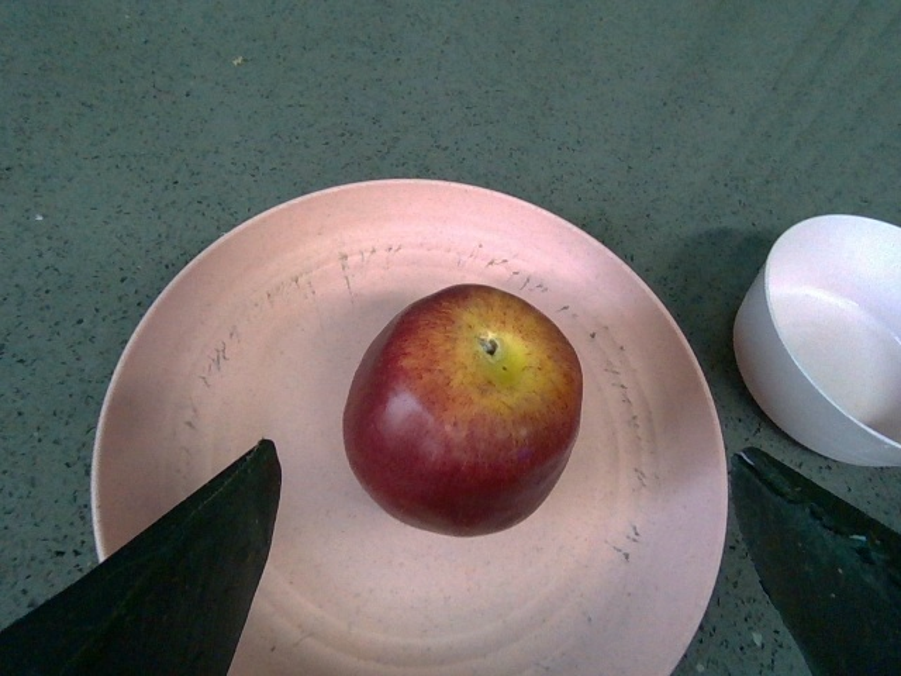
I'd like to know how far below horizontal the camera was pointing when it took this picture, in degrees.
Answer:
58
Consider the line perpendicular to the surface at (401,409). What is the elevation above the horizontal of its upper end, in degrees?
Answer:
47
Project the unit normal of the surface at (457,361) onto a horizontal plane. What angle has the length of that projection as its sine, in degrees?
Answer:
3
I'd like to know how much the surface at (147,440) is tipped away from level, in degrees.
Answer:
46
